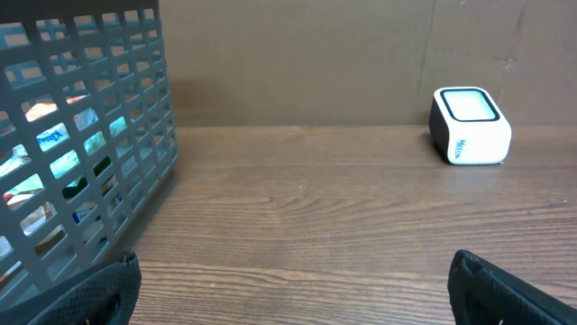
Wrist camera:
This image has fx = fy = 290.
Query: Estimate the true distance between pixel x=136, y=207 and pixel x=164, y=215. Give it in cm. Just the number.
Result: 6.4
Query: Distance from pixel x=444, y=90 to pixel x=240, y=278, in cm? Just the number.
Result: 43.7
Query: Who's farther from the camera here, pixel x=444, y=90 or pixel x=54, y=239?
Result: pixel x=444, y=90
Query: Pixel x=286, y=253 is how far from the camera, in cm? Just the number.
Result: 32.1
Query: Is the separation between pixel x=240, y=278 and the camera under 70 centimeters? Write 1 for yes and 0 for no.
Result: 1
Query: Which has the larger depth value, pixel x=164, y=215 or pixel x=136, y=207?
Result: pixel x=164, y=215
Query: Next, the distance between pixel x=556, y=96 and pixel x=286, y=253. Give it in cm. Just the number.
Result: 59.2
